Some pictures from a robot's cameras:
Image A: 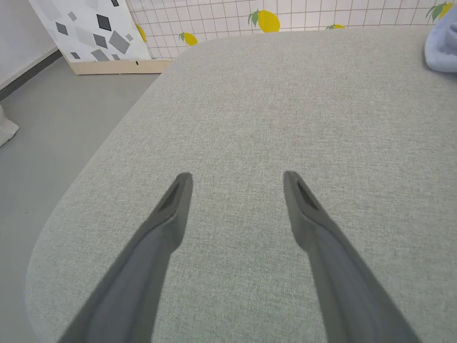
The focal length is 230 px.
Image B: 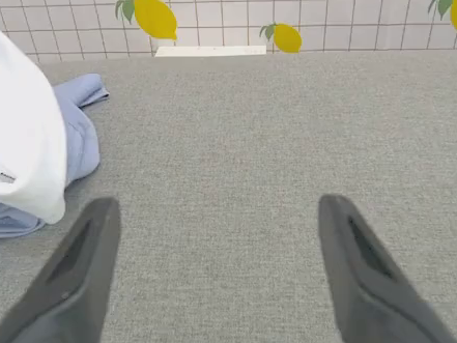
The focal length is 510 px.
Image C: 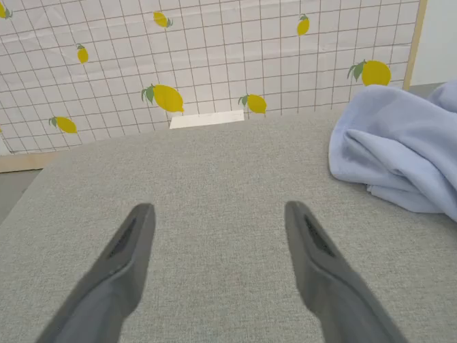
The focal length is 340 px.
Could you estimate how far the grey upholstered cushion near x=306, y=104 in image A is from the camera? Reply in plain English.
The camera is 246 mm from the grey upholstered cushion near x=306, y=104 in image A.

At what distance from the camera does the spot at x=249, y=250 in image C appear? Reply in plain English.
It's 278 mm away.

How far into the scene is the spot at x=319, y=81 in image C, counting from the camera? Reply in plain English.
Depth: 963 mm.

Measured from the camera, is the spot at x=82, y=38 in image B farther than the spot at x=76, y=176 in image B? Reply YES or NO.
YES

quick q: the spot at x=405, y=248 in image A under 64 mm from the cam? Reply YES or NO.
NO

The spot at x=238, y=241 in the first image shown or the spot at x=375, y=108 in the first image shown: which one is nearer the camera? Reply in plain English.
The closer one is the spot at x=238, y=241 in the first image shown.

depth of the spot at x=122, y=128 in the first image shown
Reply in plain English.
Depth: 313 mm.

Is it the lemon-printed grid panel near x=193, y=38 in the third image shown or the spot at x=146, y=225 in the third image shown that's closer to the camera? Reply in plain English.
Going with the spot at x=146, y=225 in the third image shown.

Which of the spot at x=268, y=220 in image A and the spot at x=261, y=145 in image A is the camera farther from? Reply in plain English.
The more distant is the spot at x=261, y=145 in image A.

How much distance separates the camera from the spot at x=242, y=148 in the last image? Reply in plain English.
Somewhere near 413 mm.

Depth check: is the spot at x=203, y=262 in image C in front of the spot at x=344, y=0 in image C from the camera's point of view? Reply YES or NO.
YES

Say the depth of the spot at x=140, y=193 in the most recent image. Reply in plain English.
Close to 361 mm.

